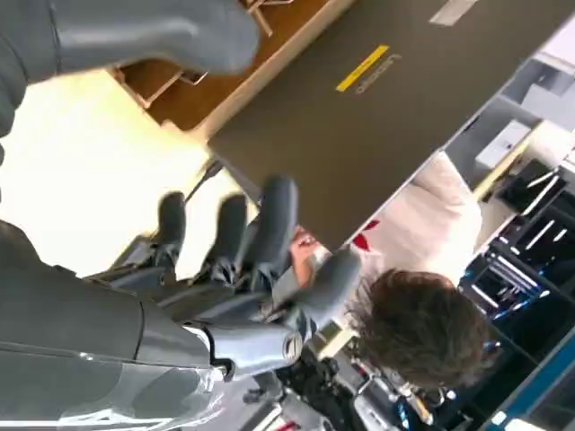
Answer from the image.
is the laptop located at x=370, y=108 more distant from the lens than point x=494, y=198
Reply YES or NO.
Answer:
NO.
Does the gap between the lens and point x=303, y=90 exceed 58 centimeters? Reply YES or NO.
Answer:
NO.
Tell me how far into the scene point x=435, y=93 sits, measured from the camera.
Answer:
37.1 centimeters.
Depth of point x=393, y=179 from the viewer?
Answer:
33.8 centimeters.
